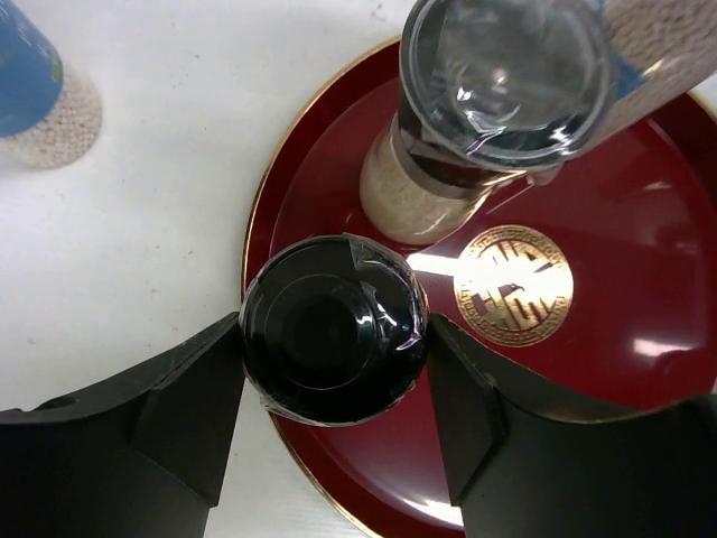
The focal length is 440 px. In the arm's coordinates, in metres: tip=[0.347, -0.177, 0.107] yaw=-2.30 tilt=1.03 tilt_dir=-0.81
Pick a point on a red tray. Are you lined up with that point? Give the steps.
Red tray: at (621, 229)
Where the gripper would land if lowered vertically: (336, 323)
Error right in the picture ≈ 0.180 m
Error up in the picture ≈ 0.059 m
Picture right, in the arm's axes = (cos(yaw), sin(yaw)) = (cos(-2.30), sin(-2.30)) = (-0.666, -0.746)
Picture up, in the arm's axes = (-sin(yaw), cos(yaw)) = (0.746, -0.666)
Move = error right × picture right + error up × picture up = 0.180 × (-0.666, -0.746) + 0.059 × (0.746, -0.666) = (-0.076, -0.174) m
Target = tip + move = (0.347, -0.177) + (-0.076, -0.174) = (0.271, -0.351) m
Distance to move = √((-0.076)² + (-0.174)²) = 0.190 m
Lined up (within 0.02 m)? 0.190 ≥ 0.02, so no
